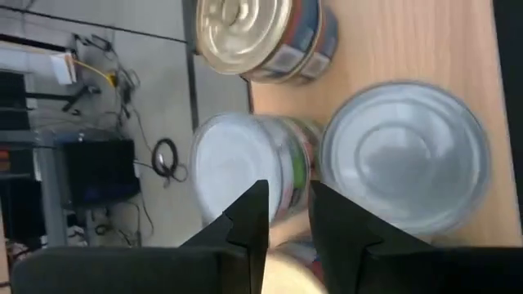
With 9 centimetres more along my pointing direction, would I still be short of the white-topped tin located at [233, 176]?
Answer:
no
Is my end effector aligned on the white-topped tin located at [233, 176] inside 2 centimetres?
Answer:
no
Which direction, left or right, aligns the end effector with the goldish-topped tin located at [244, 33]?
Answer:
left
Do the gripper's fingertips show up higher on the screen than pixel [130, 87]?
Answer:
no
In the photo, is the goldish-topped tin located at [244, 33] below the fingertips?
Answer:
no
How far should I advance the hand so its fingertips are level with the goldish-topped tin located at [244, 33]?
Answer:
~103 millimetres
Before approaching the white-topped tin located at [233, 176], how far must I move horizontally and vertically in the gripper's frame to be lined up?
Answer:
left by 31 millimetres, then down by 23 millimetres
